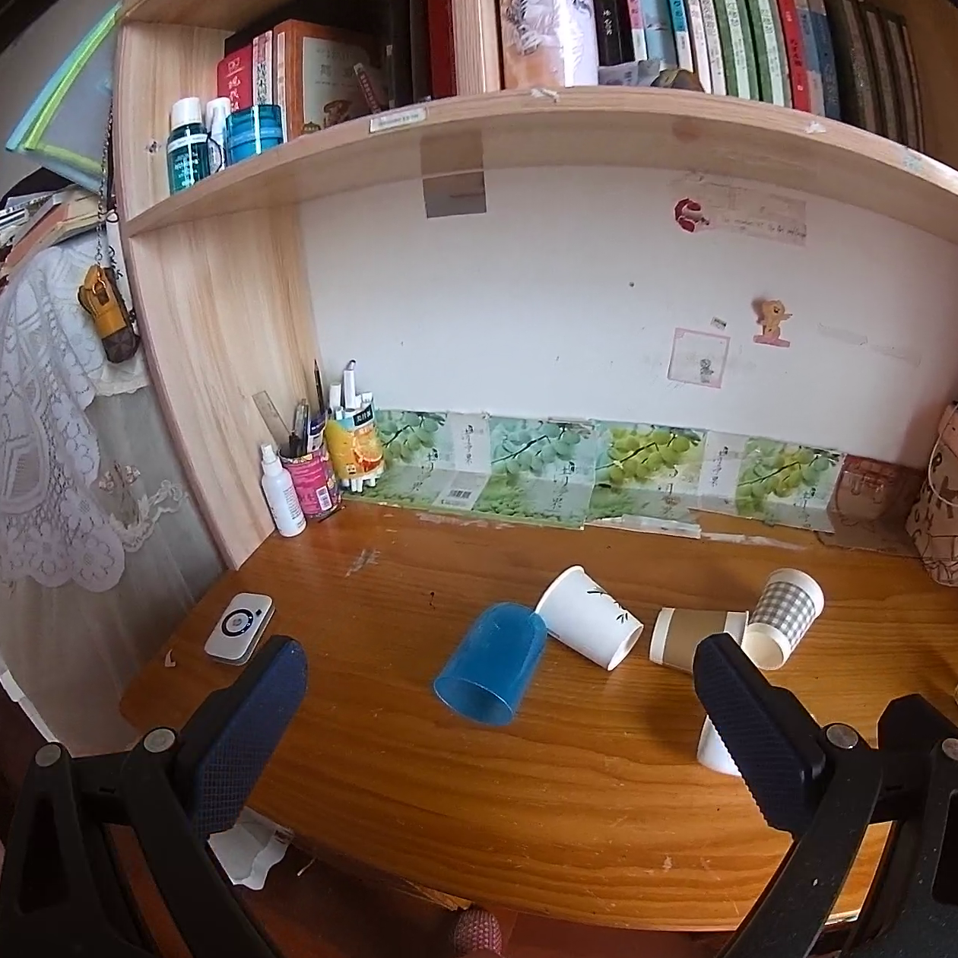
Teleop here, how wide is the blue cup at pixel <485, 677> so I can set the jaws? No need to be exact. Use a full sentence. To fit around the blue cup at pixel <485, 677>, the fingers should spread 0.07 m.
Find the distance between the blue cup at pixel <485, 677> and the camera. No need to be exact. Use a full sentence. The blue cup at pixel <485, 677> has a depth from the camera of 0.35 m.
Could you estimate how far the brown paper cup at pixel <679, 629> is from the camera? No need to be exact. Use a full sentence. The camera sees the brown paper cup at pixel <679, 629> at a depth of 0.38 m.
